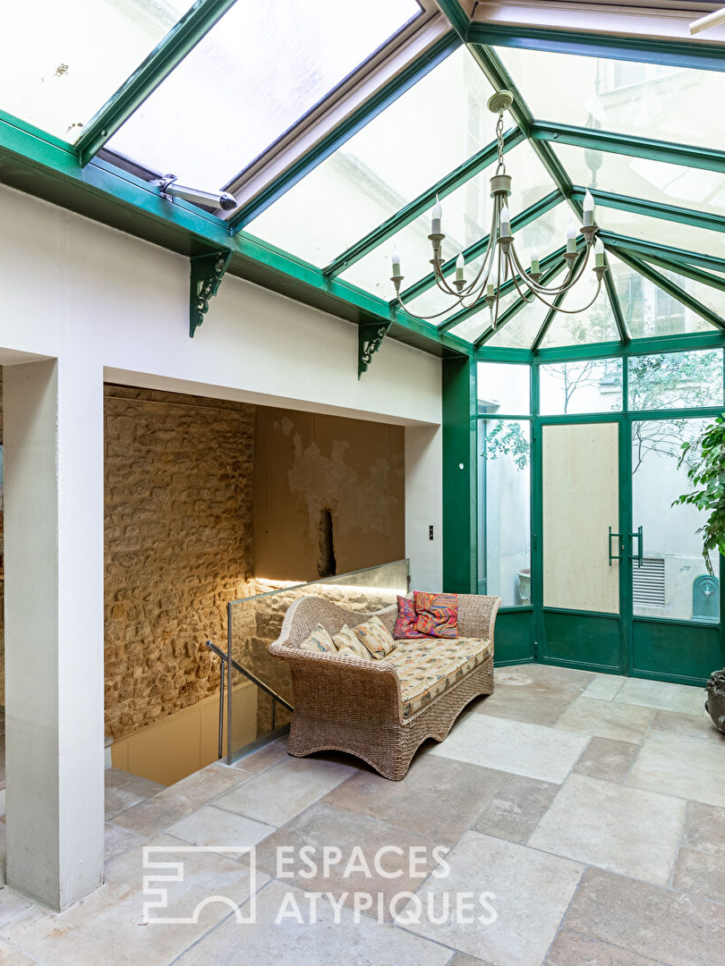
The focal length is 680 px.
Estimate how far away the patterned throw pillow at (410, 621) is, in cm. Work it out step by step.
Endpoints: (404, 596), (404, 639)
Actual size ~ 32.1 cm
Size in pixels = 639 - 596 = 43 px
Depth = focal length * actual size / size in pixels = 680 * 32.1 / 43 = 507.6 cm
